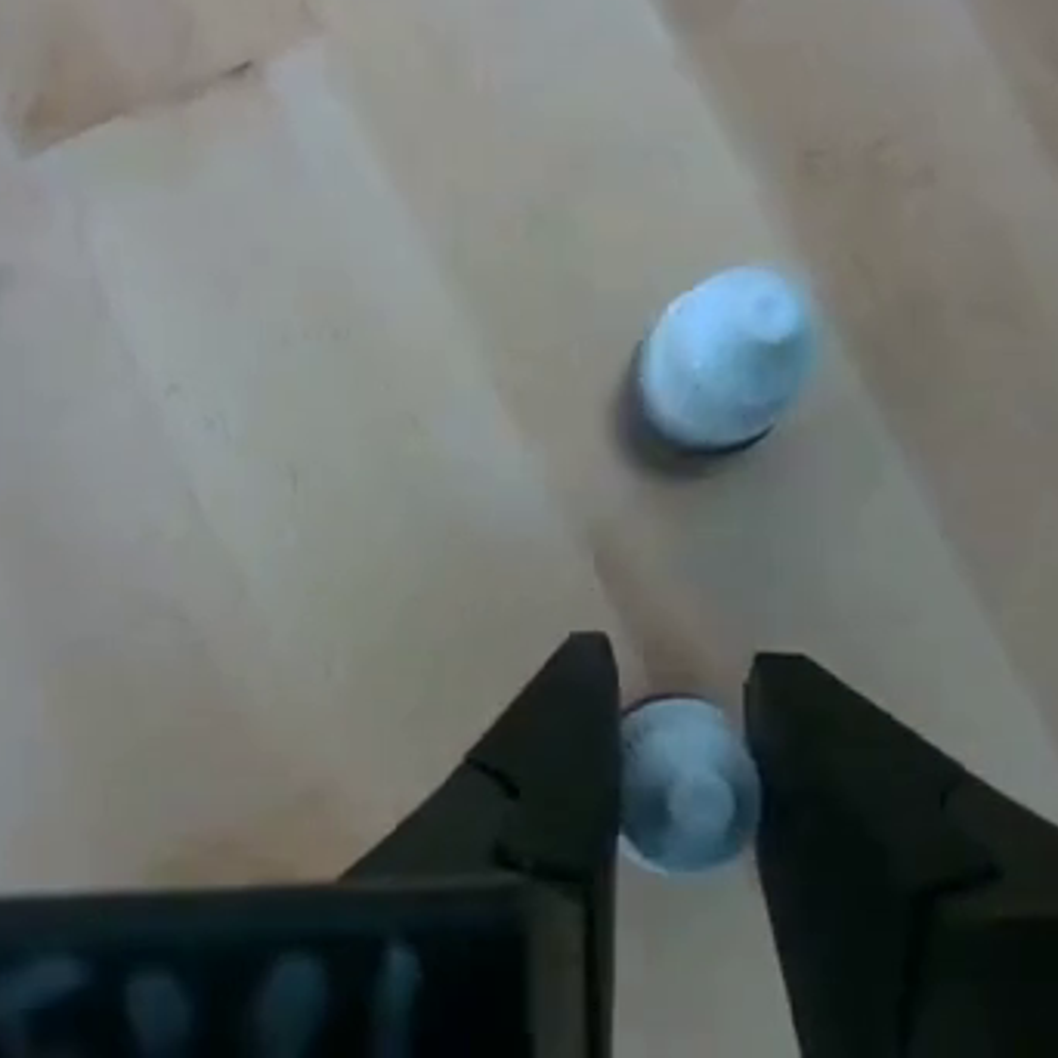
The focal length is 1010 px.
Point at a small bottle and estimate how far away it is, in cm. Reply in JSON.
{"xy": [728, 348], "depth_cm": 10.0}
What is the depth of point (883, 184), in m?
0.15
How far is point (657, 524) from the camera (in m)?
0.14
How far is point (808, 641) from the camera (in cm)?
13.8
